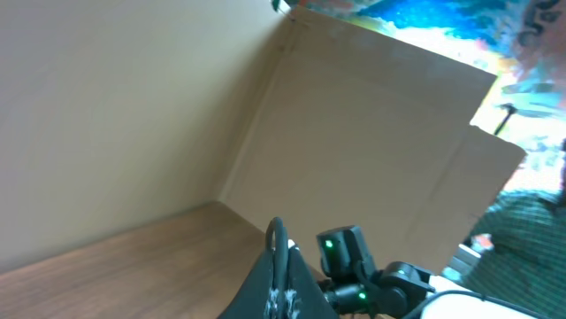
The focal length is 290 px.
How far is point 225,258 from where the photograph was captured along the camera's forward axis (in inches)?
33.84

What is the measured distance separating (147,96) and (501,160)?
0.913 metres

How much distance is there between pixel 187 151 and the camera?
85.6cm

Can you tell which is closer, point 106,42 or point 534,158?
point 106,42

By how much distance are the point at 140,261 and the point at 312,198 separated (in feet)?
1.831

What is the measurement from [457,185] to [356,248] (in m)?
0.547

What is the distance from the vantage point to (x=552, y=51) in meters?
1.908

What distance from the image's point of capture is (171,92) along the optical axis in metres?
0.692

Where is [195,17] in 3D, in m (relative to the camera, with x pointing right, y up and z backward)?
(-0.199, 0.324, -0.647)

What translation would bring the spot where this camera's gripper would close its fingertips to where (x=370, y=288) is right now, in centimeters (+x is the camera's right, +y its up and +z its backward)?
(12.4, -14.7, -30.7)

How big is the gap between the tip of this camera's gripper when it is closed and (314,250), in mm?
966

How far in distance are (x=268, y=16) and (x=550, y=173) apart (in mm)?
2249

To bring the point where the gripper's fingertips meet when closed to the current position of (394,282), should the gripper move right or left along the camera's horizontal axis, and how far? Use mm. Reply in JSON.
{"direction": "right", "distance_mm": 152}

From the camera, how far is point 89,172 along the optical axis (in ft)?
1.996

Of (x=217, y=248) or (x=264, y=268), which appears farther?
(x=217, y=248)

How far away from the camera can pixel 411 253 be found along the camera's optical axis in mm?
878

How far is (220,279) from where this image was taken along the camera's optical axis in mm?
772

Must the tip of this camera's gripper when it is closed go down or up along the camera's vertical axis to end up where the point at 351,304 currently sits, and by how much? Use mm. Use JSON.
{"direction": "down", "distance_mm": 175}

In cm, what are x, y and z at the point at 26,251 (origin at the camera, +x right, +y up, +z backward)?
(-52.0, -18.4, -57.5)

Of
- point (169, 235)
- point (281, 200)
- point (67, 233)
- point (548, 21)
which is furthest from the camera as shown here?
point (548, 21)

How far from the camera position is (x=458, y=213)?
0.815 metres

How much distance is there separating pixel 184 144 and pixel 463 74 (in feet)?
2.658

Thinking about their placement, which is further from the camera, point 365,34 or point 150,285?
point 365,34

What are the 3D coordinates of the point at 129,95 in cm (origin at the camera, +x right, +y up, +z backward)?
(-32.5, 13.7, -60.2)

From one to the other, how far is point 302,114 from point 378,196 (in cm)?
37.0

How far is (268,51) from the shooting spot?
3.151 feet

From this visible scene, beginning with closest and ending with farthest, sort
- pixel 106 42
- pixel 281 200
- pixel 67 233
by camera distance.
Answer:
pixel 106 42 → pixel 67 233 → pixel 281 200
